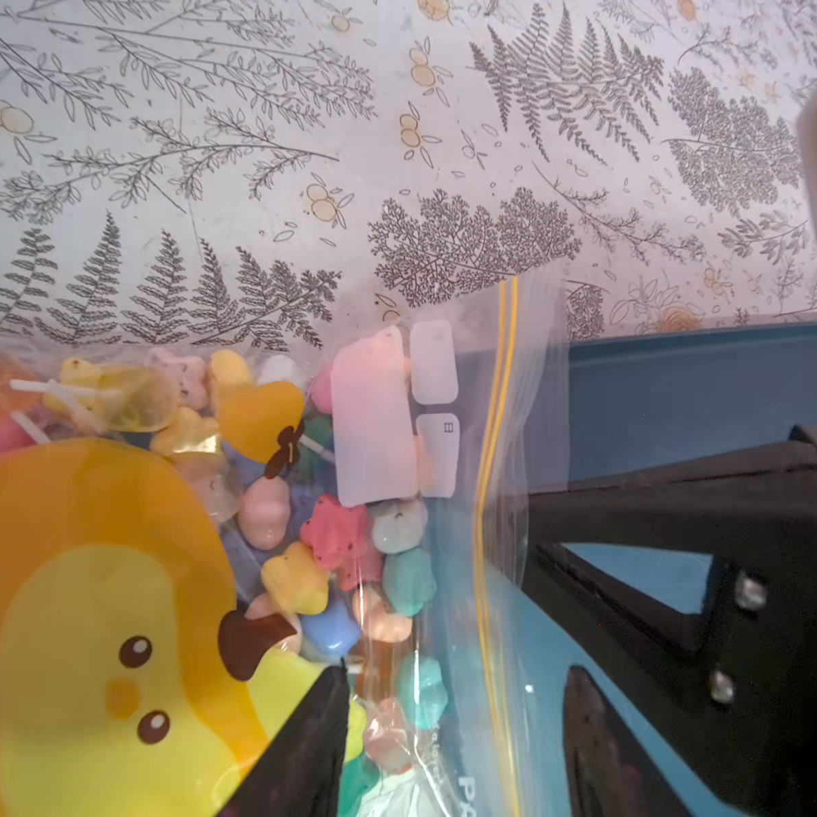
Q: How far apart are the fingertips and the blue tray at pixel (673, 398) in cm? Return JSON.
A: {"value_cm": 21.1}
Q: Check the distance from my fingertips to the ziploc bag at pixel (160, 580). In cm, please. Return JSON.
A: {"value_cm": 8.9}
